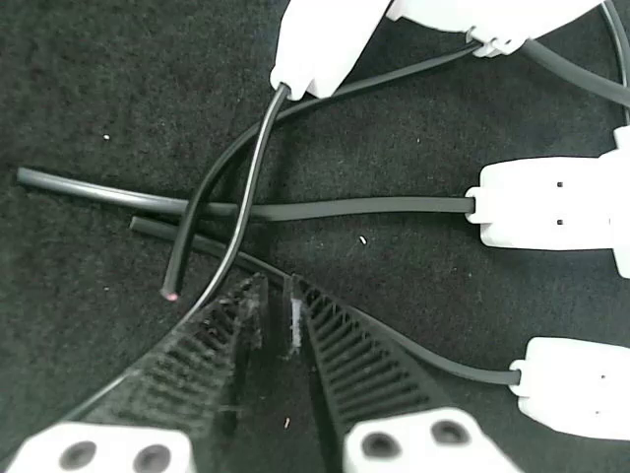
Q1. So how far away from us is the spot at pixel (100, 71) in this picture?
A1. Roughly 11.9 centimetres from the viewpoint.

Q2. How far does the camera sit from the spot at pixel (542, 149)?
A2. Close to 15.7 centimetres.

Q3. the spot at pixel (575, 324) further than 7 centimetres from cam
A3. Yes

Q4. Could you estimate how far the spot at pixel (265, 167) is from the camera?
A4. I'd say 13.1 centimetres.

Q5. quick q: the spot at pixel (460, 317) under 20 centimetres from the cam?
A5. Yes

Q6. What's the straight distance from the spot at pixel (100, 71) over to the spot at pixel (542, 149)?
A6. Around 14.3 centimetres, point to point.

